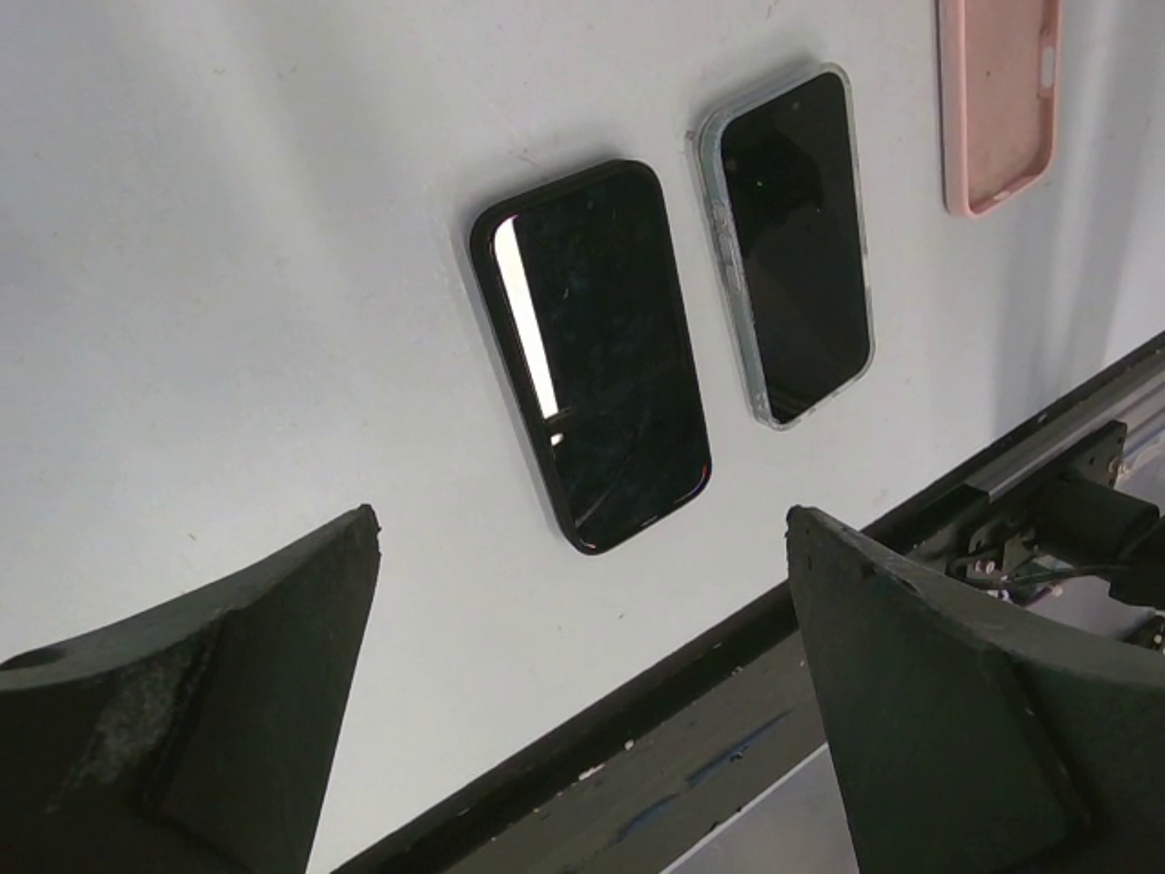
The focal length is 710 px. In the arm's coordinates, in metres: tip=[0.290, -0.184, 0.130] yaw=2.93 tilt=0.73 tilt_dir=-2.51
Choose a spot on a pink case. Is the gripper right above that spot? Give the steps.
Pink case: at (998, 101)
Going straight down, the gripper lands at: (404, 387)
Offset right in the picture ~ 0.318 m
Offset up in the picture ~ 0.104 m
Picture right, in the arm's axes = (cos(yaw), sin(yaw)) = (cos(2.93), sin(2.93)) = (-0.978, 0.210)
Picture up, in the arm's axes = (-sin(yaw), cos(yaw)) = (-0.210, -0.978)
Move = offset right * picture right + offset up * picture up = 0.318 * (-0.978, 0.210) + 0.104 * (-0.210, -0.978) = (-0.333, -0.035) m
Target = tip + move = (0.290, -0.184) + (-0.333, -0.035) = (-0.043, -0.219) m
Length of the move = sqrt((-0.333)**2 + (-0.035)**2) = 0.335 m
Lined up (within 0.02 m)? 0.335 >= 0.02, so no
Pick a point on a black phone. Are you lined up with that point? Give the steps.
Black phone: at (592, 355)
Going straight down, the gripper lands at: (404, 387)
Offset right in the picture ~ 0.071 m
Offset up in the picture ~ 0.004 m
Picture right, in the arm's axes = (cos(yaw), sin(yaw)) = (cos(2.93), sin(2.93)) = (-0.978, 0.210)
Picture up, in the arm's axes = (-sin(yaw), cos(yaw)) = (-0.210, -0.978)
Move = offset right * picture right + offset up * picture up = 0.071 * (-0.978, 0.210) + 0.004 * (-0.210, -0.978) = (-0.070, 0.011) m
Target = tip + move = (0.290, -0.184) + (-0.070, 0.011) = (0.220, -0.173) m
Length of the move = sqrt((-0.070)**2 + 0.011**2) = 0.071 m
Lined up (within 0.02 m)? 0.071 >= 0.02, so no
